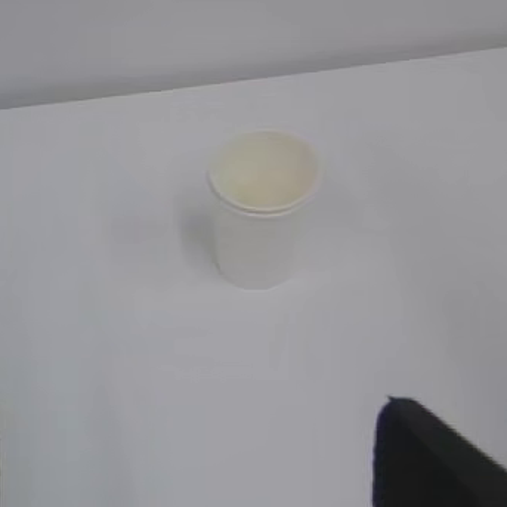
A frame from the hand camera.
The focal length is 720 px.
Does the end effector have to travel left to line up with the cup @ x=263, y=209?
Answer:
no
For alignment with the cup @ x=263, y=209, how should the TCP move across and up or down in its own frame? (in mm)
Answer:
right by 48 and down by 49
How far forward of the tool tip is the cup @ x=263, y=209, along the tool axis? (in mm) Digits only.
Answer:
303
